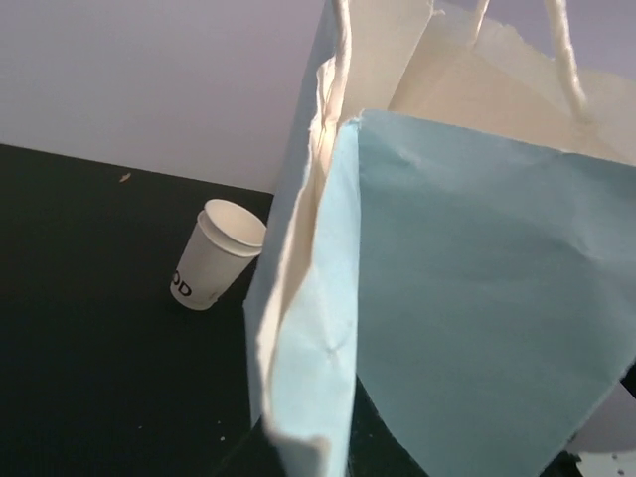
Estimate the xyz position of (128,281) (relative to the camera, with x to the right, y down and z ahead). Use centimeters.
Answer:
(-23.0, 4.9, 46.8)

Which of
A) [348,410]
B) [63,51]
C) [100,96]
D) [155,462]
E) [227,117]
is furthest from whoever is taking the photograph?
[227,117]

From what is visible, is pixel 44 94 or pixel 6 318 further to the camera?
pixel 44 94

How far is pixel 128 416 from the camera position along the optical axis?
343mm

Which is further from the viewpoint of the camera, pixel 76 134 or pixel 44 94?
pixel 76 134

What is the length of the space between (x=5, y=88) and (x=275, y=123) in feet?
1.581

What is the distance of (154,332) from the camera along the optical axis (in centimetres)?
43.3

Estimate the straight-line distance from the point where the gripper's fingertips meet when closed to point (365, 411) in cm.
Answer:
3.3

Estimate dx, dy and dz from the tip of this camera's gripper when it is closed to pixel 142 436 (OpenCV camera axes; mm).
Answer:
(-155, 138, 241)

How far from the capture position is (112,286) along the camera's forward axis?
44.8 centimetres

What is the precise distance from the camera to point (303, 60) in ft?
2.608

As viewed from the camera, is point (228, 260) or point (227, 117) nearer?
point (228, 260)

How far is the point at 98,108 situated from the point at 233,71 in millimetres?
238

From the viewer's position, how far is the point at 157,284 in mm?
493

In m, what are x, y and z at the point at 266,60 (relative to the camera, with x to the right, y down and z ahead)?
(-0.099, -0.344, 0.737)

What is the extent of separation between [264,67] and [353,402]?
2.554 feet

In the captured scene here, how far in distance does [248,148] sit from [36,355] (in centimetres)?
61.9

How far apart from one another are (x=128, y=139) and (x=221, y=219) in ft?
1.038

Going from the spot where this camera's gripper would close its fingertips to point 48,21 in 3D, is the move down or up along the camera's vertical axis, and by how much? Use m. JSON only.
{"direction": "up", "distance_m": 0.313}

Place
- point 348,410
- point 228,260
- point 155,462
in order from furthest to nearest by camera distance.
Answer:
point 228,260
point 155,462
point 348,410

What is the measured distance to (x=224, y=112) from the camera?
0.759 meters

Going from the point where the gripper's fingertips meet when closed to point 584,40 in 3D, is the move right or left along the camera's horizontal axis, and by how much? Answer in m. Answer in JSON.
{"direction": "right", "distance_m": 0.488}

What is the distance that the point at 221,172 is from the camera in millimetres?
859

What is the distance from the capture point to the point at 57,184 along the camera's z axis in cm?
52.7

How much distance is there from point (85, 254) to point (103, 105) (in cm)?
27.7

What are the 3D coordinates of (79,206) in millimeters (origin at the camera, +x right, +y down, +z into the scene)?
(-323, -47, 521)

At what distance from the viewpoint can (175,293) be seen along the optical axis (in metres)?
0.490
